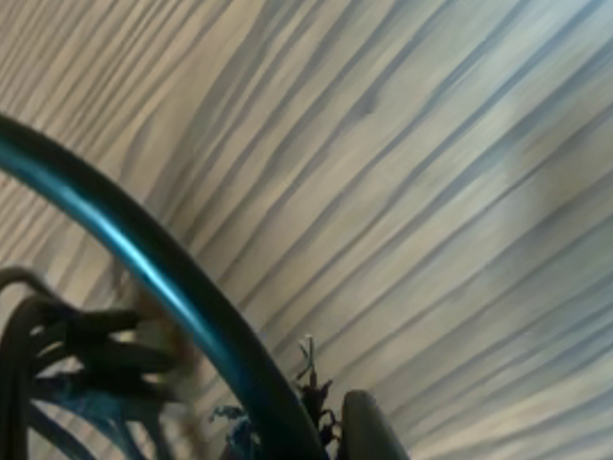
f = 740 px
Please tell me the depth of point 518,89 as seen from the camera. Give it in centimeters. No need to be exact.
15 centimeters
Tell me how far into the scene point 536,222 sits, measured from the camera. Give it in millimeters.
163 millimeters
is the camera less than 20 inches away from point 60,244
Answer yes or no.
Yes
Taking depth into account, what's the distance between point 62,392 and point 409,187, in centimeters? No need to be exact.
14 centimeters
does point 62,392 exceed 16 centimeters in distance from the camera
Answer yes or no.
Yes
